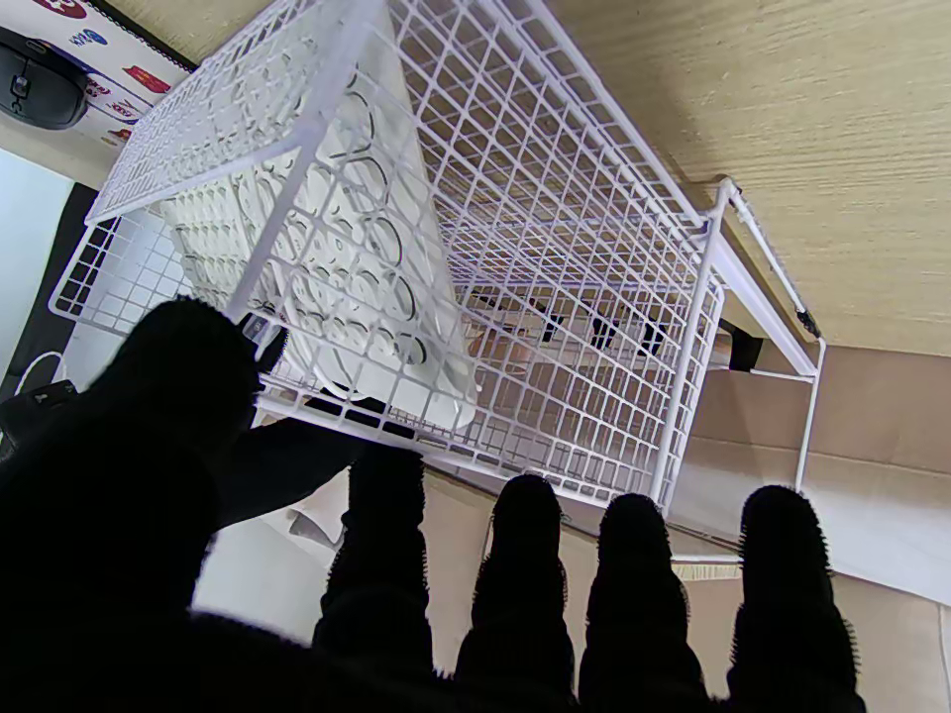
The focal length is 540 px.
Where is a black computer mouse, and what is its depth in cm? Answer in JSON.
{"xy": [29, 80], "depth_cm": 29.7}
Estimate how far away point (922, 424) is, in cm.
36.5
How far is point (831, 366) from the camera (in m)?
0.41
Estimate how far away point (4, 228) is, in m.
0.68
